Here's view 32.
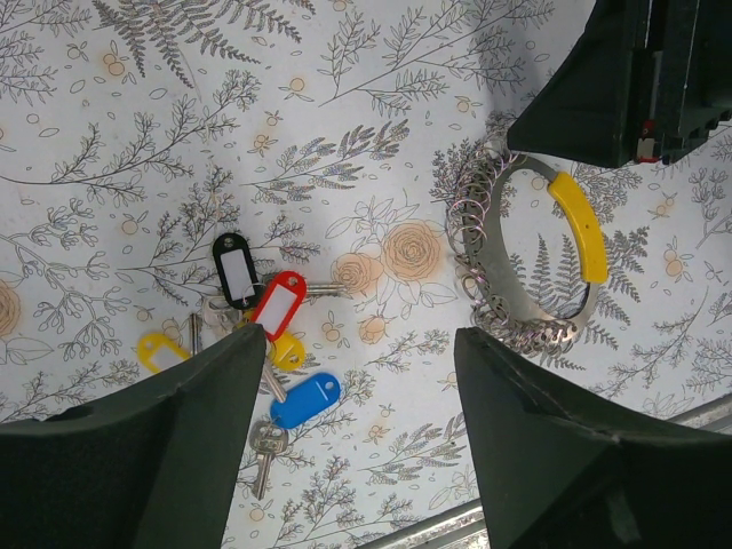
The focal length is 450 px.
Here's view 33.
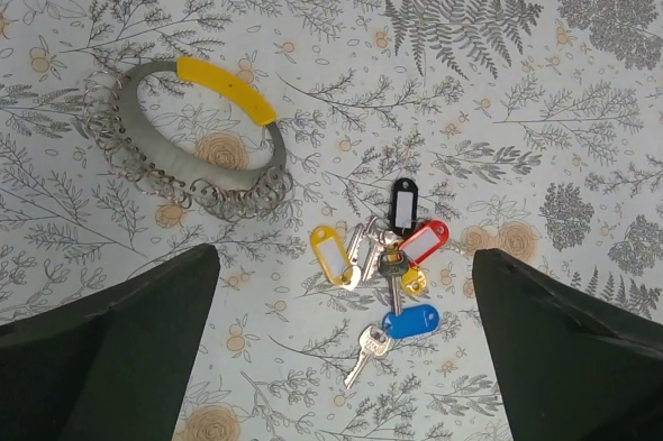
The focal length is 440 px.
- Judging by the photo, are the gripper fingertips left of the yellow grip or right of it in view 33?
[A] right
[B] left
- [A]
